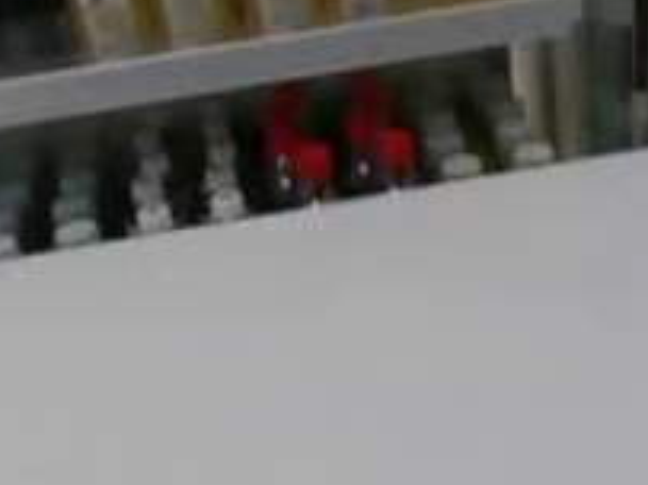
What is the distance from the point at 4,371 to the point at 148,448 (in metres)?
0.071

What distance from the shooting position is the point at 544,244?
36.7cm

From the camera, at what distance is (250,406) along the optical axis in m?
0.306

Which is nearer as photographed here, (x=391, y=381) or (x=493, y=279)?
(x=391, y=381)

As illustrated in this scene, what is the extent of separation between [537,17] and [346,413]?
687 millimetres

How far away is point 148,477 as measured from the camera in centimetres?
28.4

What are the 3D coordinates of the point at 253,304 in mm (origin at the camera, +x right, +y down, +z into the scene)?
(-23, 22, 358)

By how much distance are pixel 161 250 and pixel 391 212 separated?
8.8cm

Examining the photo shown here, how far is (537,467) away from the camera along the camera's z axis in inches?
10.40

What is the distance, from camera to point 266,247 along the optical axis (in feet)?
1.287

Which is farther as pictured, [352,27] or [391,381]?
[352,27]

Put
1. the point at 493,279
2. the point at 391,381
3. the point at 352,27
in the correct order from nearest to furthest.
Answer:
1. the point at 391,381
2. the point at 493,279
3. the point at 352,27

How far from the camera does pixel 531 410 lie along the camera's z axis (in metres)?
0.286

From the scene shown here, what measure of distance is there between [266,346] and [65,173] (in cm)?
81.4

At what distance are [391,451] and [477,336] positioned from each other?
0.058m

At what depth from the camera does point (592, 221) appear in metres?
0.376

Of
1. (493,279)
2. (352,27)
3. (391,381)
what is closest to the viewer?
(391,381)

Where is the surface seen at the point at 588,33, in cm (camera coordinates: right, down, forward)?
(23.7, -18.5, 94.4)

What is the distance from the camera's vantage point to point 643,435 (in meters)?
0.270

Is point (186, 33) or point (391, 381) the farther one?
point (186, 33)

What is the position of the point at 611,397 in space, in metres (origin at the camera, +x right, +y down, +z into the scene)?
(0.080, 0.043, 0.285)

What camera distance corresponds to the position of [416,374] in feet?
1.008

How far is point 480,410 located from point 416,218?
122mm
